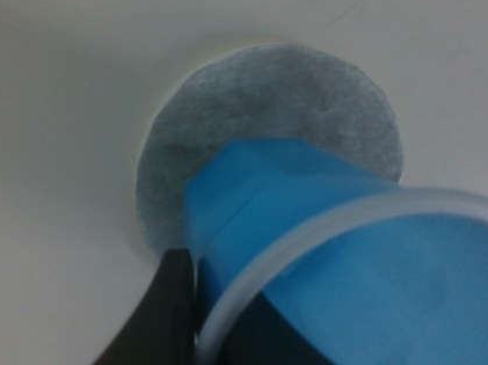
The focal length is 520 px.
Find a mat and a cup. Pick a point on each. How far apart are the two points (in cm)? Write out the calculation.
Mat: pixel (281, 94), depth ≈ 17.2 cm
Cup: pixel (325, 209), depth ≈ 18.9 cm
Offset in the image plane ≈ 4.3 cm
Depth offset = 18.9 − 17.2 = 1.7 cm
Total distance = √(offset in the image plane² + depth offset²) = √(4.3² + 1.7²) = 4.6 cm
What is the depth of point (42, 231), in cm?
17.0
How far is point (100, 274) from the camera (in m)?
0.176
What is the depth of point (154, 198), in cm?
17.1
